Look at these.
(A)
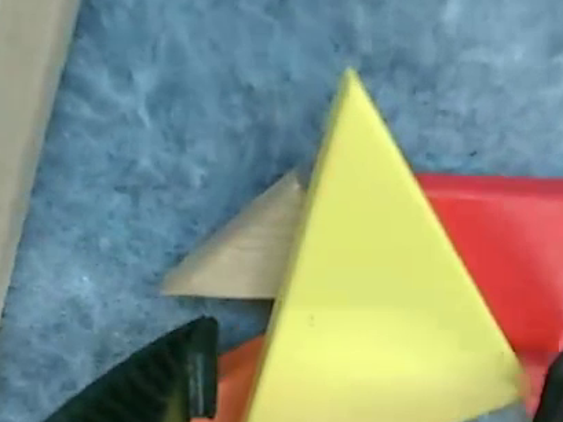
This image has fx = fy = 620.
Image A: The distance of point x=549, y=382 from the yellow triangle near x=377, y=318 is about 2.9 cm.
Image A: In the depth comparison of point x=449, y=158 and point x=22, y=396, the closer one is point x=449, y=158.
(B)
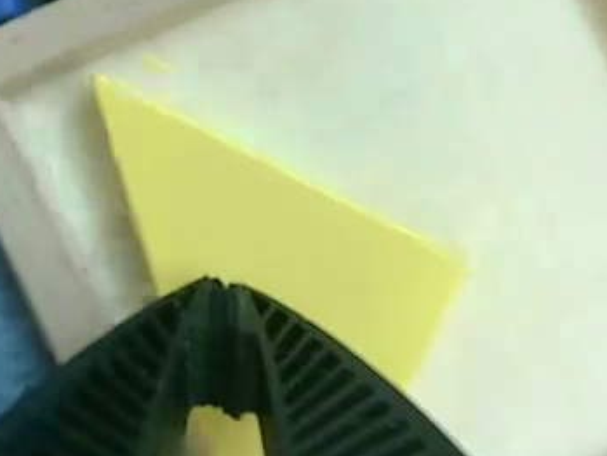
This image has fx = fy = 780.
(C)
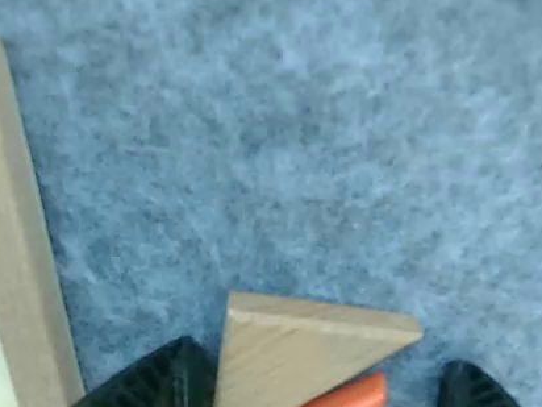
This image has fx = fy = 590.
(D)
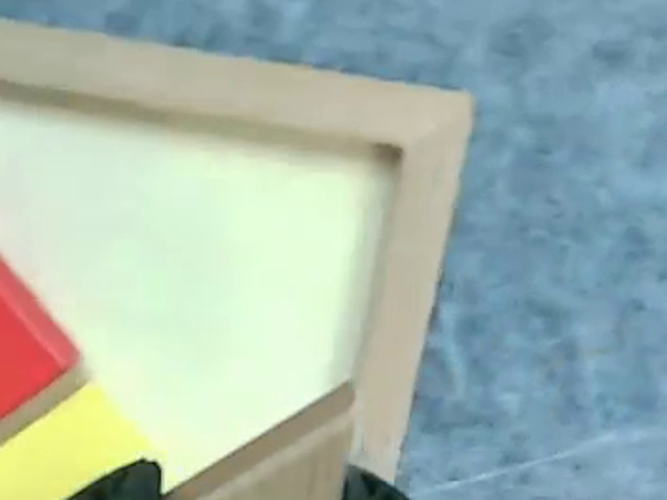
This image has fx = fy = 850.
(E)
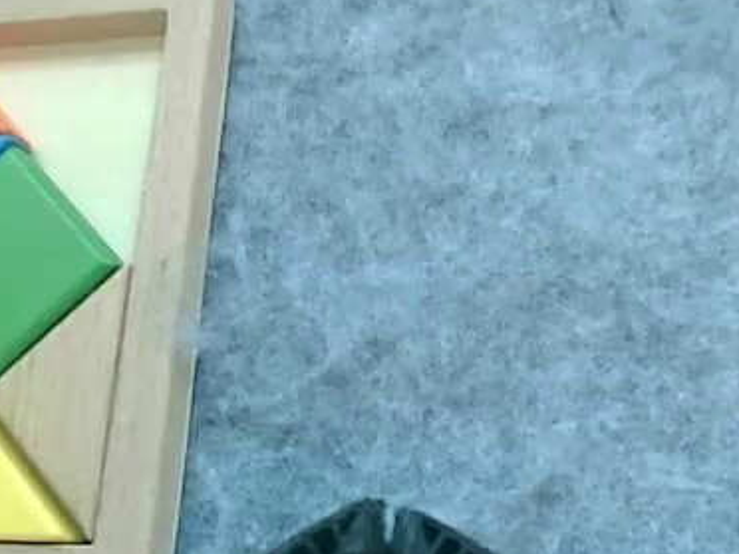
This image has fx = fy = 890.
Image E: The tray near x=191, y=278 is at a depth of 16.3 cm.
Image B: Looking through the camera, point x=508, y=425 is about 12.5 cm away.
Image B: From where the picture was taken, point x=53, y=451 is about 8.8 cm away.
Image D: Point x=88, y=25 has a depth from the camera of 14.6 cm.
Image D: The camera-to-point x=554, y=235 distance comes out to 15.3 cm.
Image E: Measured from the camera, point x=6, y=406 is 16.0 cm away.
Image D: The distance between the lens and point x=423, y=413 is 15.8 cm.
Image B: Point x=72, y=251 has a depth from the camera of 11.8 cm.
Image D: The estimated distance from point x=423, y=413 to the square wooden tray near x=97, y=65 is 8.4 cm.
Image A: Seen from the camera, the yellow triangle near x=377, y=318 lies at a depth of 10.8 cm.
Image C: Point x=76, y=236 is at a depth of 10.7 cm.
